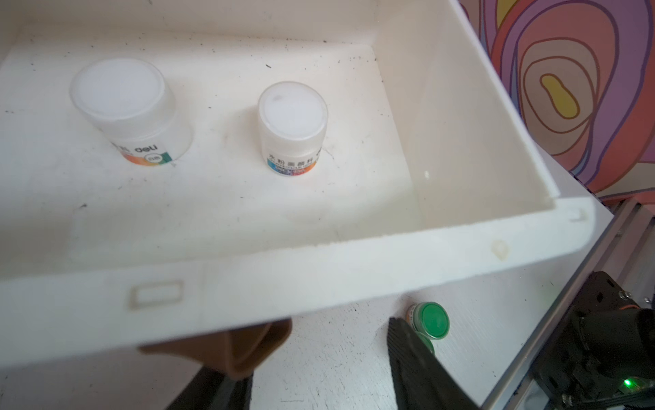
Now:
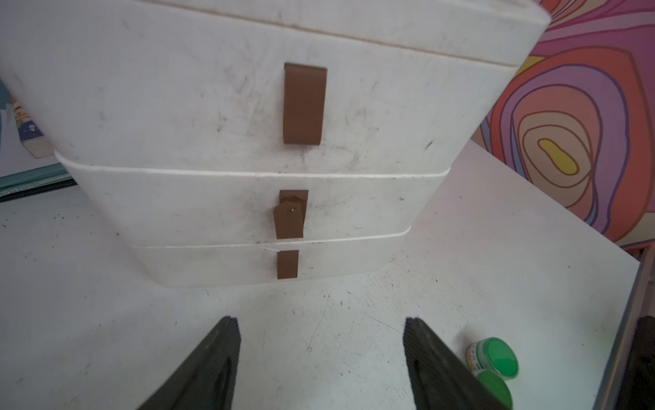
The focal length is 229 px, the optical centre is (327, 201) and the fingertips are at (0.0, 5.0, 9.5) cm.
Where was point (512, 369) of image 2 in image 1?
[442, 330]
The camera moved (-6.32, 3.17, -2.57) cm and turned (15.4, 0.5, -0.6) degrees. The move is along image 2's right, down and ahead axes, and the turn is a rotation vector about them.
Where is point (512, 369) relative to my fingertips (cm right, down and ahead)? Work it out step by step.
Match in image 1: (442, 330)
Lens distortion: small
Corrected for the turn = (442, 330) rotated by (-15.4, -0.5, 0.6) degrees = (463, 429)
Parallax in y = 429 − 369 = 60 px
Pixels from centre = 429 − 201 = 228 px
Depth = (focal length × move down − pixels from centre × move ahead) ÷ parallax = (229 × 3.17 − 228 × (-2.57)) ÷ 60 = (725.93 − (-585.96)) ÷ 60 = 1311.89 ÷ 60 = 21.9 cm
Right of the camera ≈ 17.8 cm
Down from the camera ≈ 15.1 cm
Offset = (right, down, depth) − fingertips = (17.8, 15.1, 21.9) − (0.0, 5.0, 9.5) = (17.8, 10.1, 12.4) cm
Between the fingers? no
